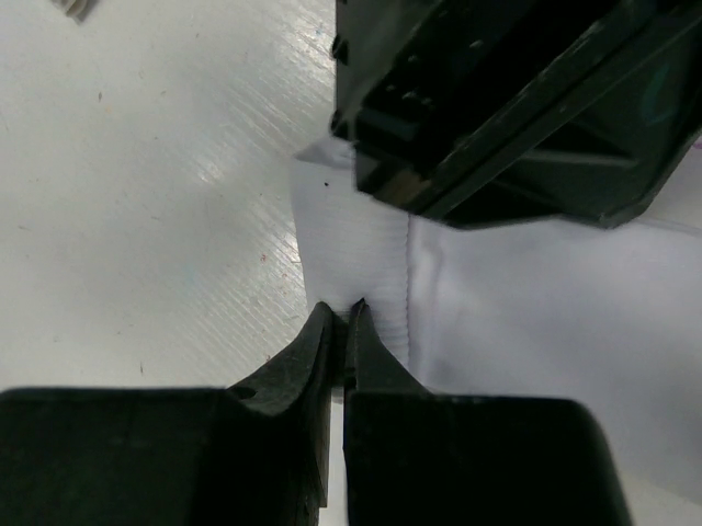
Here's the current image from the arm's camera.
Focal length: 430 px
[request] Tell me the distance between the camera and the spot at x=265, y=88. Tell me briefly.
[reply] The depth of the spot at x=265, y=88 is 0.173 meters.
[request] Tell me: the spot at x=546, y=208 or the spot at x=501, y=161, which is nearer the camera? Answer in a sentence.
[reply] For the spot at x=546, y=208 versus the spot at x=501, y=161, closer to the camera is the spot at x=501, y=161.
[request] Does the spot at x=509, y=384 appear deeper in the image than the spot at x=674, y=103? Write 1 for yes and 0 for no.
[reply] 1
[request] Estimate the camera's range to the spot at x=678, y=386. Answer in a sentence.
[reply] The camera is separated from the spot at x=678, y=386 by 0.144 meters.
